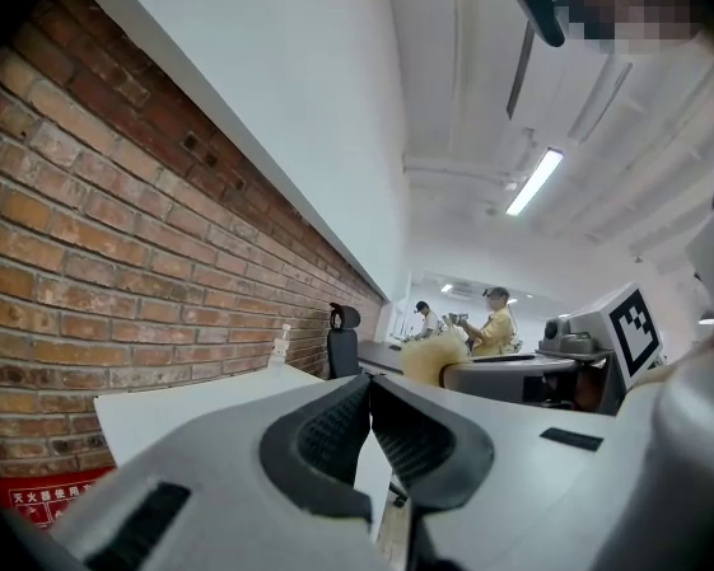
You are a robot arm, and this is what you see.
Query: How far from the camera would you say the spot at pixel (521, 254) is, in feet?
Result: About 9.2 feet
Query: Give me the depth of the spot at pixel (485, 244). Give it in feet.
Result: About 9.9 feet
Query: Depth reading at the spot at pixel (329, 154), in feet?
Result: About 2.1 feet
